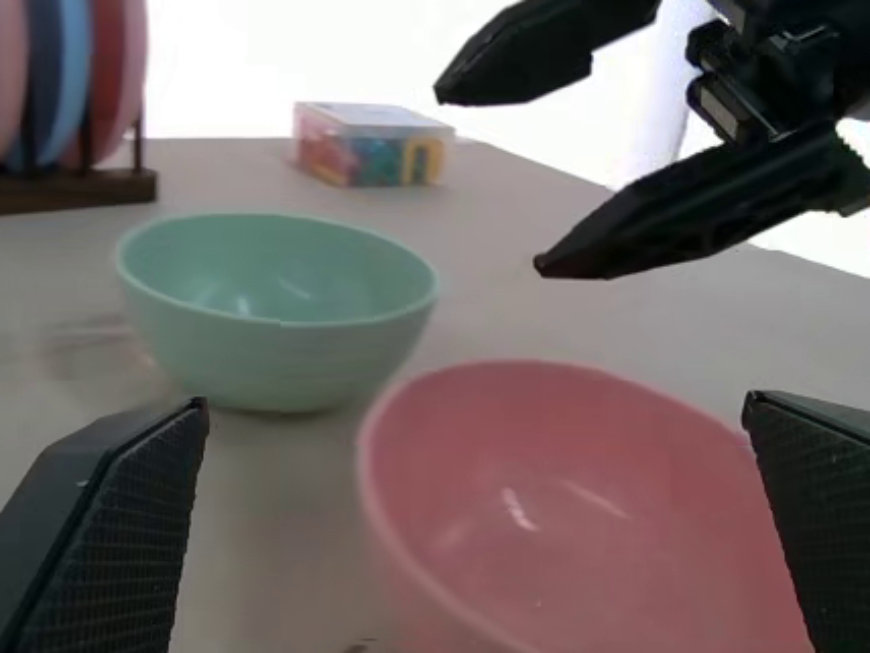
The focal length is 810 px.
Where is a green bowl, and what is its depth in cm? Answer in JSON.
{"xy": [291, 281], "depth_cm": 39.6}
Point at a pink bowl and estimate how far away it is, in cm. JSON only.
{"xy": [584, 576], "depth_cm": 25.1}
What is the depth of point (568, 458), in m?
0.272
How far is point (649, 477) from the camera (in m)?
0.262
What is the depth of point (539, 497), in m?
0.273
